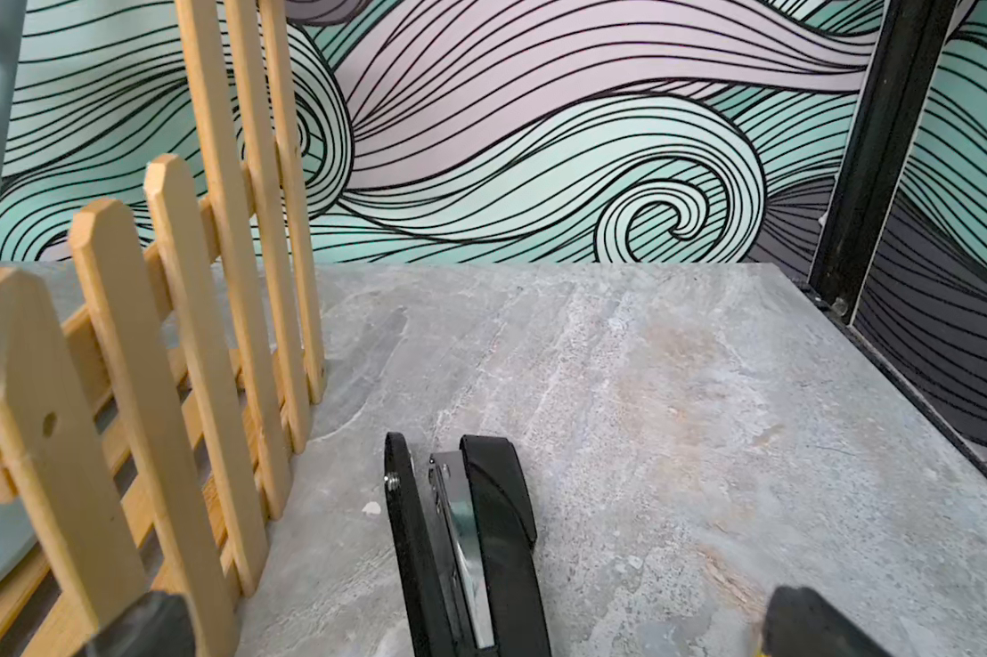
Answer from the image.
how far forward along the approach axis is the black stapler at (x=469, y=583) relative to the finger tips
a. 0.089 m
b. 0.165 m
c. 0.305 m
a

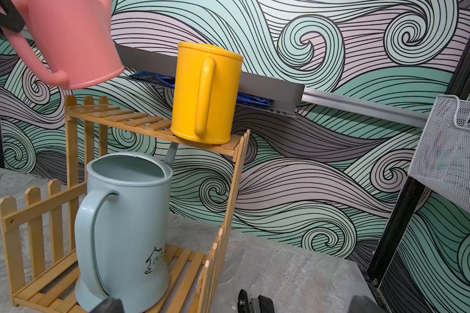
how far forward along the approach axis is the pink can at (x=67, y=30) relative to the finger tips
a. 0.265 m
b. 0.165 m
a

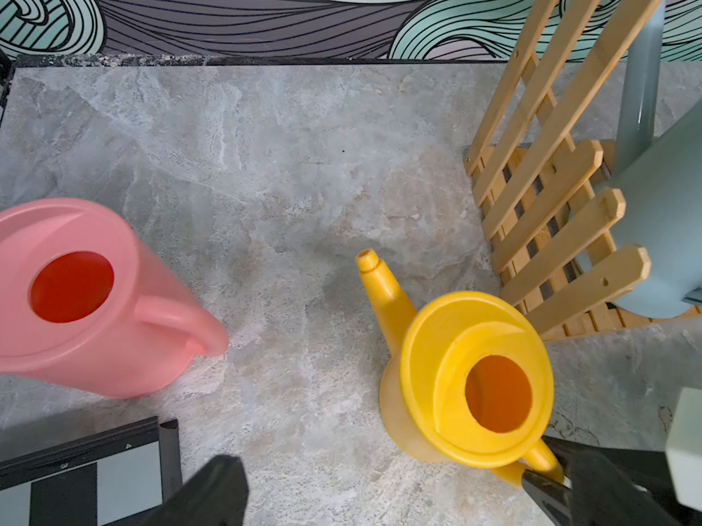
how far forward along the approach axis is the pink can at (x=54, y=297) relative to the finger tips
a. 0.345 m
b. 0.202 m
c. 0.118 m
c

